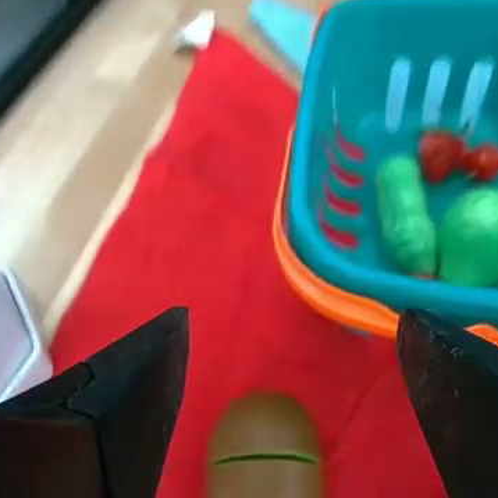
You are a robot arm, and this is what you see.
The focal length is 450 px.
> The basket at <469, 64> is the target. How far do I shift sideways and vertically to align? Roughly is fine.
right 0.13 m, then up 0.07 m
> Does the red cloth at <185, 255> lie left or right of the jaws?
left
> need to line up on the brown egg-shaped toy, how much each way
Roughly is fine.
left 0.01 m, then down 0.08 m
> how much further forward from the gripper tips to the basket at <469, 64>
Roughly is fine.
0.23 m
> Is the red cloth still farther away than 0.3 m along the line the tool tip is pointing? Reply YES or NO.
NO
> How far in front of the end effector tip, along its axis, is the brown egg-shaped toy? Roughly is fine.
0.04 m
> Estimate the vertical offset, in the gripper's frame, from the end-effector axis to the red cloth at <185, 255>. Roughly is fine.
down 0.04 m
